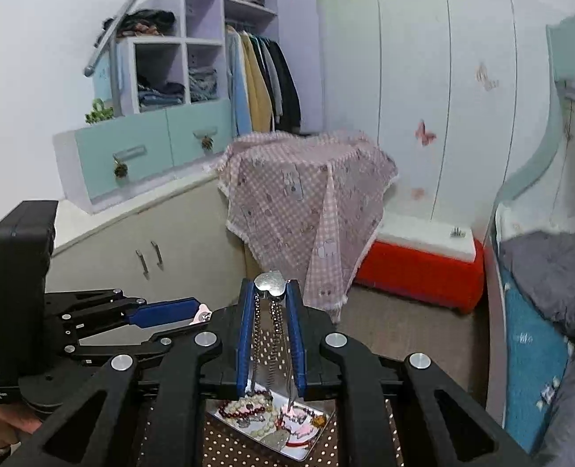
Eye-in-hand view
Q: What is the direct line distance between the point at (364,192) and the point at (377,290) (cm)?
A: 62.9 cm
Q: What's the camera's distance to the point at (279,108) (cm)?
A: 133.1 cm
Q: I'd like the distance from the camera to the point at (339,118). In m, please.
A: 1.489 m
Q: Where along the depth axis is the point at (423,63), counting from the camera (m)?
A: 1.114 m
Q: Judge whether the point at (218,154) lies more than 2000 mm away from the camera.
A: Nope
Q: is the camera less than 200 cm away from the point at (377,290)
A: Yep
